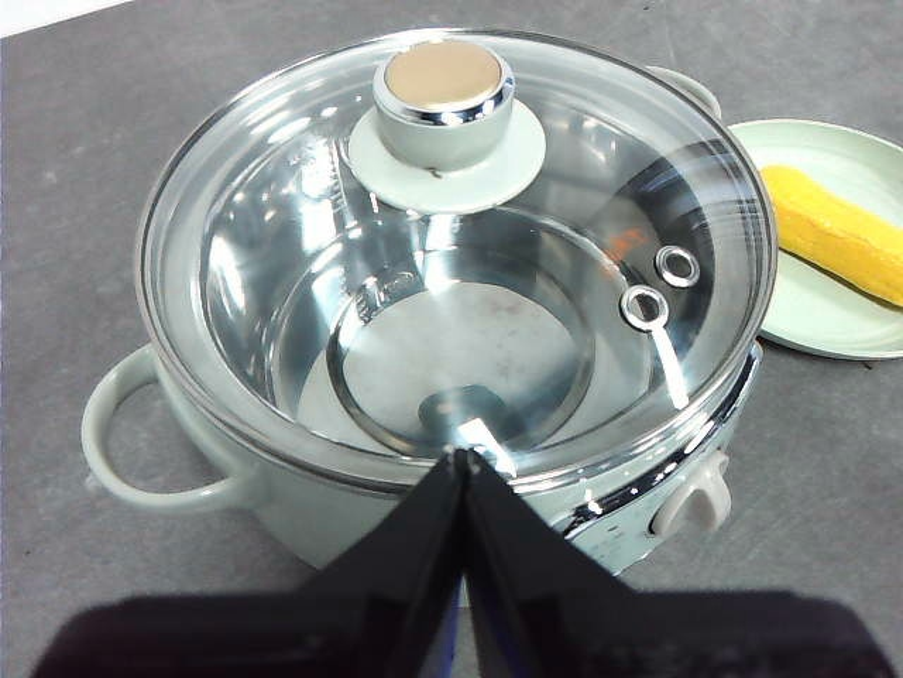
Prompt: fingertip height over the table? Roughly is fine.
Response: The fingertips are 8 in off the table.

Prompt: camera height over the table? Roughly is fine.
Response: The camera is 13 in above the table.

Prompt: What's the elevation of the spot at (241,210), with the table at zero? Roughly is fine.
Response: Relative to the table, the height of the spot at (241,210) is 5 in.

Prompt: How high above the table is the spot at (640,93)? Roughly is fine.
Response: The spot at (640,93) is 6 in above the table.

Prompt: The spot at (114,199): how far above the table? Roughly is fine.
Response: Measured up from the table, the spot at (114,199) is at 0 in.

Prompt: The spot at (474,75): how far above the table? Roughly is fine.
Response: The spot at (474,75) is 8 in above the table.

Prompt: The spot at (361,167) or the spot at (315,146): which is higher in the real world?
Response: The one that's higher is the spot at (361,167).

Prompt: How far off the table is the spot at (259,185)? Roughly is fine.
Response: Measured up from the table, the spot at (259,185) is at 5 in.

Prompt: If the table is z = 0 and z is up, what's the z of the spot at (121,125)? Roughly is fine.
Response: Relative to the table, the height of the spot at (121,125) is 0 in.

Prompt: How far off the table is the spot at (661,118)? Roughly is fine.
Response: Measured up from the table, the spot at (661,118) is at 6 in.

